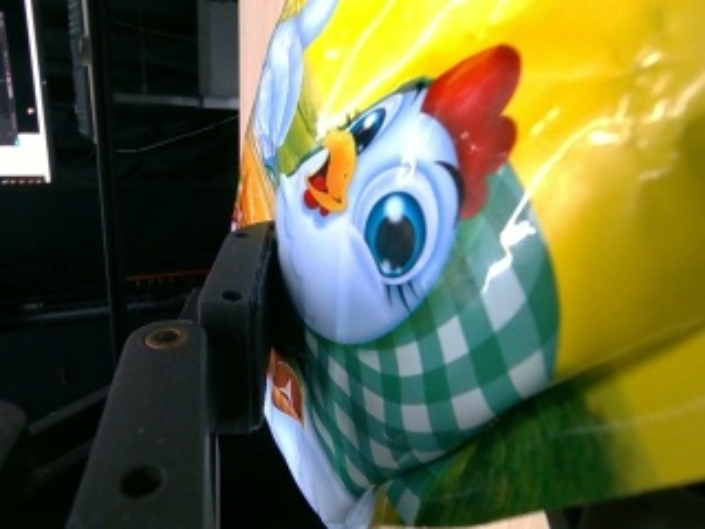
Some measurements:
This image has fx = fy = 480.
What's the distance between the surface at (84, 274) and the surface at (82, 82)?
The 3D distance between the surface at (84, 274) and the surface at (82, 82) comes to 79 cm.
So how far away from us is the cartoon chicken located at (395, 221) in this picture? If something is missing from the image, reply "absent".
The z-distance from the camera to the cartoon chicken located at (395, 221) is 6 cm.
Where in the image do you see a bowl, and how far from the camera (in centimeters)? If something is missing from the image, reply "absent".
absent
